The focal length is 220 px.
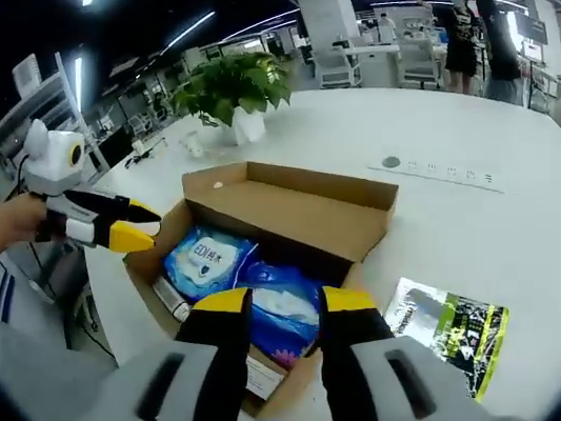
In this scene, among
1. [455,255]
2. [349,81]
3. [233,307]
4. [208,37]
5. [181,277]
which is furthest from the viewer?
[208,37]

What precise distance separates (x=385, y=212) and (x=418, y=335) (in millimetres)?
173

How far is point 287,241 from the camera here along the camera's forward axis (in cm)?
22.4

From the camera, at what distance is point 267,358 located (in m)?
0.201

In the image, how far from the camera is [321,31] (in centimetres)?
387.8

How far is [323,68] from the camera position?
7.947 ft

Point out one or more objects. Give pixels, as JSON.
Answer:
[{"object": "green packet", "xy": [449, 331]}]

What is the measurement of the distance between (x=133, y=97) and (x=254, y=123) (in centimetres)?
661.1

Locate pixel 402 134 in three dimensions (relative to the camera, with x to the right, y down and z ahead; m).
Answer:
(0.303, -0.184, 0.465)

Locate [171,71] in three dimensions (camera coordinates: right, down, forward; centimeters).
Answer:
(-332.9, -411.4, 509.0)

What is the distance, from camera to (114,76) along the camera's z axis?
4.108 metres

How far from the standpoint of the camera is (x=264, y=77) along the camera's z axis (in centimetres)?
49.9

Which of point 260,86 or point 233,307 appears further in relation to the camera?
point 260,86

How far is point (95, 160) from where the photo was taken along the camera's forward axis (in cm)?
160.0

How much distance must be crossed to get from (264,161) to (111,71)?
6.742 m

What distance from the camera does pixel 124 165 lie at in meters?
1.097

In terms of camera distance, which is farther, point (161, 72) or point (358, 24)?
point (161, 72)

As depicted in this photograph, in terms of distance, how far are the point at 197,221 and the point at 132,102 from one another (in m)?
6.857
